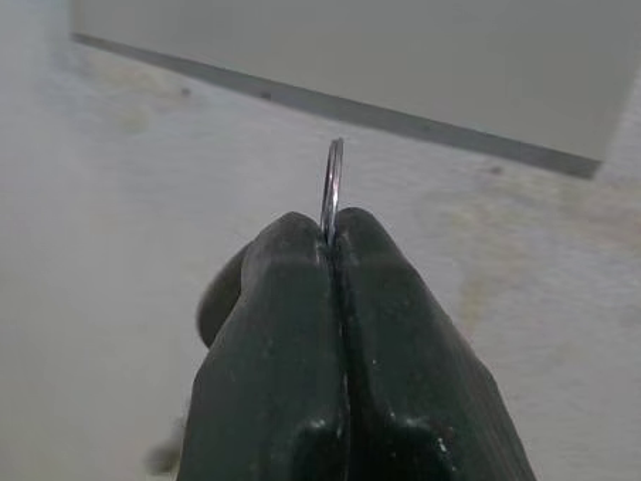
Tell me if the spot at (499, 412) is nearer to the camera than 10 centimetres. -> yes
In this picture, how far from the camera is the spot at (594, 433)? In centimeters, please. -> 27.1 centimetres
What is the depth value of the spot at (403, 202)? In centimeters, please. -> 26.8 centimetres
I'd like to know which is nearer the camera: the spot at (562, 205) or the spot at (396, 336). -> the spot at (396, 336)
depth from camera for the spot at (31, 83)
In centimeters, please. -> 35.7 centimetres
